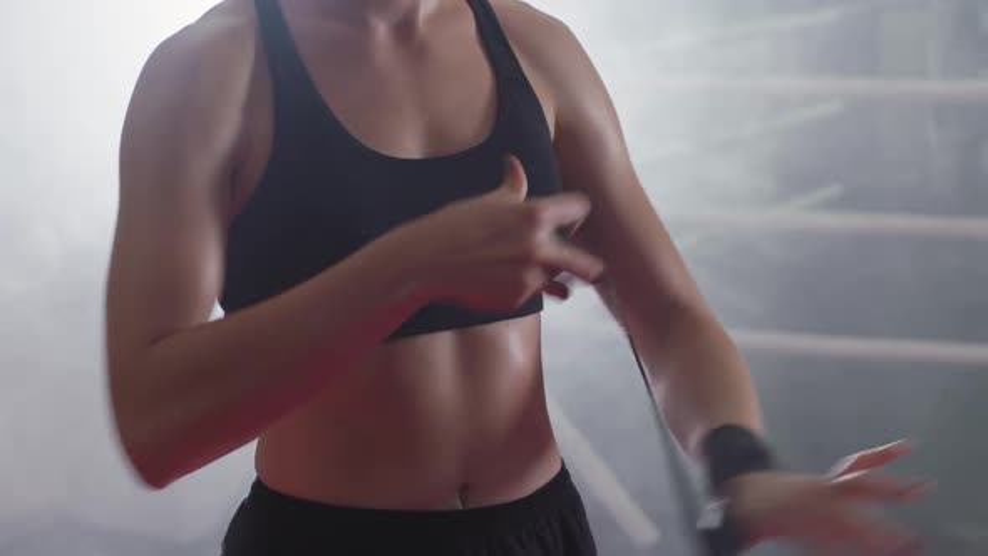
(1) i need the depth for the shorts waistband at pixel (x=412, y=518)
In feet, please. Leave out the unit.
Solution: 5.1
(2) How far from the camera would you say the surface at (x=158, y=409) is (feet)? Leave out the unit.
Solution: 4.6
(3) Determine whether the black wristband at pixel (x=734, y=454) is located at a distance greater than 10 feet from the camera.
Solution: No
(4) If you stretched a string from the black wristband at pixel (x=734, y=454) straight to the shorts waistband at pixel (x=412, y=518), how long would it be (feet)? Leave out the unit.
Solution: 0.9
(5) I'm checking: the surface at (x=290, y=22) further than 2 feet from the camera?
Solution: Yes
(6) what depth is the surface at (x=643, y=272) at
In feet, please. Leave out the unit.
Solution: 5.4
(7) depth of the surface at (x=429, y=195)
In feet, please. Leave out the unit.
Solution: 5.1
